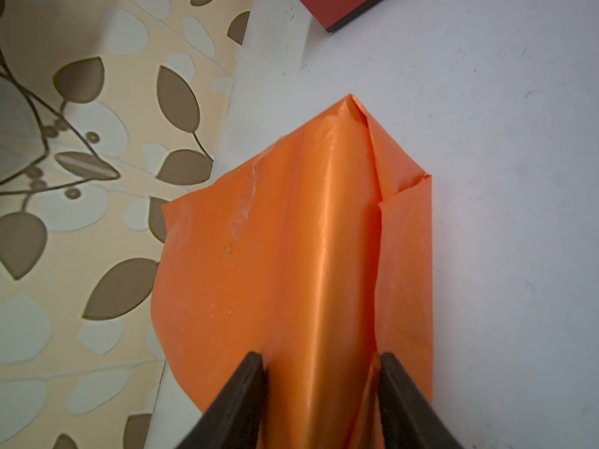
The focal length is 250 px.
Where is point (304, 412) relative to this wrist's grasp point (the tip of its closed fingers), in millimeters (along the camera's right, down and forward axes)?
(-6, 5, -14)

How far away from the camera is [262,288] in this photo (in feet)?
0.40

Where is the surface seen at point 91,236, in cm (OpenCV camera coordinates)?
(-33.0, 1.7, 43.2)

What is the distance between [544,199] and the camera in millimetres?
99

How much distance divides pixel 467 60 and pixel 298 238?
14.9 centimetres

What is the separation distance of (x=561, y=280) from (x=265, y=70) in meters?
0.45

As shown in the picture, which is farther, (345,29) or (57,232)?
(57,232)

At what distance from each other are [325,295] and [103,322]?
499mm

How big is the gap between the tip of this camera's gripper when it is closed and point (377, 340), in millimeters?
25

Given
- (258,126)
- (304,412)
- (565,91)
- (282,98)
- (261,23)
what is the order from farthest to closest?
(261,23) > (258,126) > (282,98) > (565,91) > (304,412)

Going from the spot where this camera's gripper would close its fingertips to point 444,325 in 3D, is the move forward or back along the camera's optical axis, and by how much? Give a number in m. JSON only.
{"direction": "forward", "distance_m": 0.025}

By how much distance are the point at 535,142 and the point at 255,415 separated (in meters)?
0.16

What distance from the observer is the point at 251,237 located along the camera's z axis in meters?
0.14

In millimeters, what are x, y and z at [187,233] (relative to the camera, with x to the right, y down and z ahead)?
(-94, 7, 223)

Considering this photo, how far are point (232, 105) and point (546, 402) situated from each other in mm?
569

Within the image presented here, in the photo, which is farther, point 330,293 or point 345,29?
point 345,29

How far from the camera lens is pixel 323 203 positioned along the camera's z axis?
95 mm

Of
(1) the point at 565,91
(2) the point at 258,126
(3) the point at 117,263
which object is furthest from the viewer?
(3) the point at 117,263

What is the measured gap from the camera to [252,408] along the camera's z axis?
8.1cm

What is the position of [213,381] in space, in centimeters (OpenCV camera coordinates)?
(-4.6, 8.0, 14.2)

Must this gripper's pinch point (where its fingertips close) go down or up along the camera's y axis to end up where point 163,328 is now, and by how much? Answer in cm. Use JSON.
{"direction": "down", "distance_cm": 3.1}

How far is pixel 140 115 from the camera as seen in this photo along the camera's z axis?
472mm

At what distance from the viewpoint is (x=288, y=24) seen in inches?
15.34

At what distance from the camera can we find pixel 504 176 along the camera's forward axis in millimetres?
113

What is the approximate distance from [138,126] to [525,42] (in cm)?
53.4

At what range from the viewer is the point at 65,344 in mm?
418

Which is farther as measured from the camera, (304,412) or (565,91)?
(565,91)
